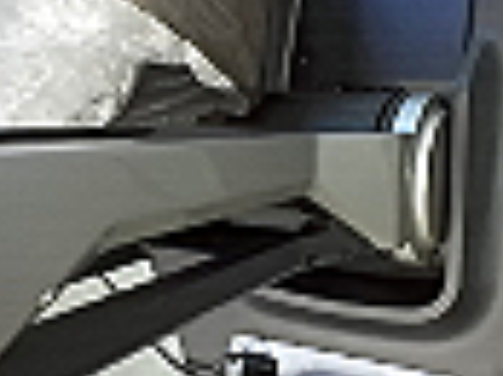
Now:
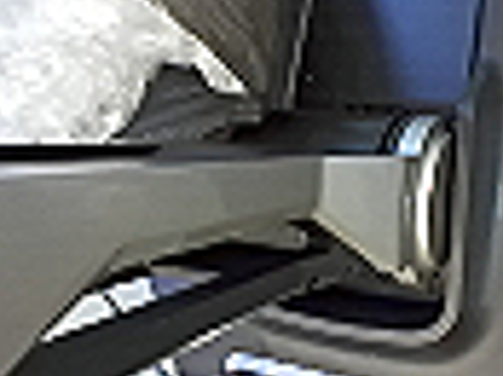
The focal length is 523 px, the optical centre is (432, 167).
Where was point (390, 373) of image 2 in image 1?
[392, 350]
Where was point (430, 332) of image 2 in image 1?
[431, 309]
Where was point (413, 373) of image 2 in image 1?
[416, 350]
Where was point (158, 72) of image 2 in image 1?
[148, 66]
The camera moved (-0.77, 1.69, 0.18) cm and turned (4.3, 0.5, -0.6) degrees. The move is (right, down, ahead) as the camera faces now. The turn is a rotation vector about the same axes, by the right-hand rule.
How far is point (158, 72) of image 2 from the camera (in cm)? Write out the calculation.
Same point in image 1: (148, 66)
Lens distortion: small
Without the rotation = (148, 66) rotated by (-4.3, -0.5, 0.6) degrees = (146, 103)
Parallax in y = 103 - 72 = 31 px
Pixels from centre = 103 - 167 = -64 px
Depth = (focal length * move down - pixels from centre * move ahead) / parallax = (523 * 1.69 - (-64) * 0.18) / 31 = (883.87 - (-11.52)) / 31 = 895.39 / 31 = 28.9 cm
